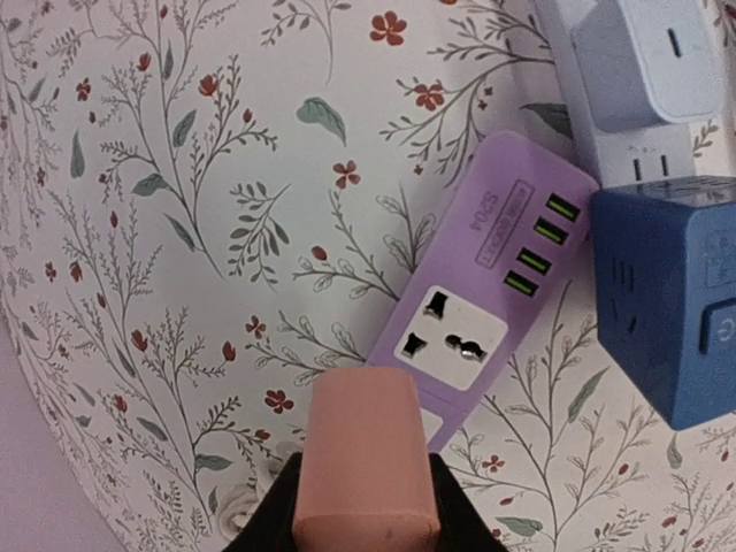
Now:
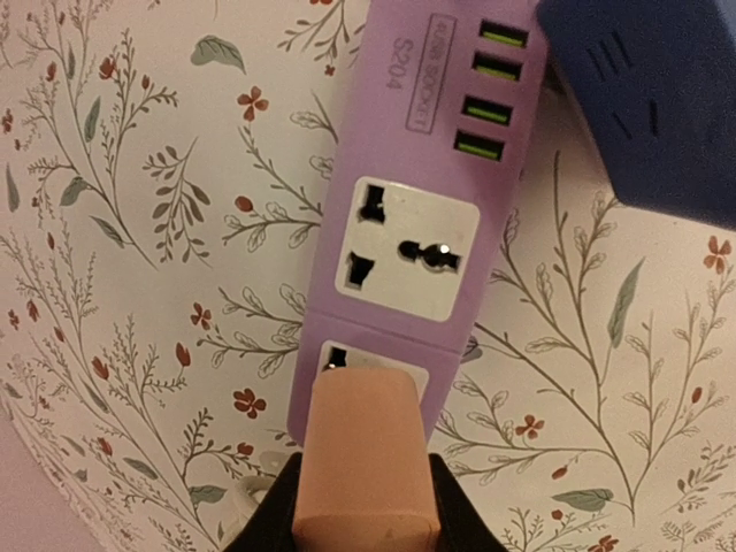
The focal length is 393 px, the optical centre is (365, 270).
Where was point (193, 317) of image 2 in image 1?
[248, 326]
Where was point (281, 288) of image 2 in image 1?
[333, 324]
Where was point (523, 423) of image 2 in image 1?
[489, 460]
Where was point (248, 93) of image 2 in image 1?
[345, 165]
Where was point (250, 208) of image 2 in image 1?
[323, 258]
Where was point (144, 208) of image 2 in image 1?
[223, 226]
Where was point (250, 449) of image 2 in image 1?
[267, 435]
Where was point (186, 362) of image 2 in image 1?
[230, 358]
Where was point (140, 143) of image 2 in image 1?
[231, 169]
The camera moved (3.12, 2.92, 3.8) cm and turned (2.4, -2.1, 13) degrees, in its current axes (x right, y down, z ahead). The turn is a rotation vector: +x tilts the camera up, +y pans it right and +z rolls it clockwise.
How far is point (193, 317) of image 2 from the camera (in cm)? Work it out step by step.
In image 1: (248, 326)
Lens distortion: too large to triangulate
Depth ≈ 16.4 cm
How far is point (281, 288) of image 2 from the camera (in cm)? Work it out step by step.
In image 1: (333, 324)
Lens distortion: small
With the camera's turn undone = (333, 324) rotated by (-2.4, 2.1, -13) degrees = (362, 345)
Parallax in x = 362 - 281 = 81 px
Pixels from centre = 362 - 365 = -3 px
Depth = (focal length · move right - pixels from centre · move ahead) / parallax = (393 · 3.12 - (-3) · 3.8) / 81 = (1226.16 - (-11.4)) / 81 = 1237.56 / 81 = 15.3 cm
